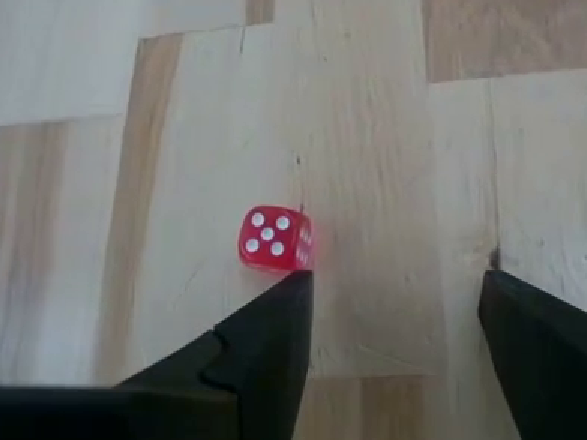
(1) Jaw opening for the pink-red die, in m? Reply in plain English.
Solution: Best guess: 0.016 meters.
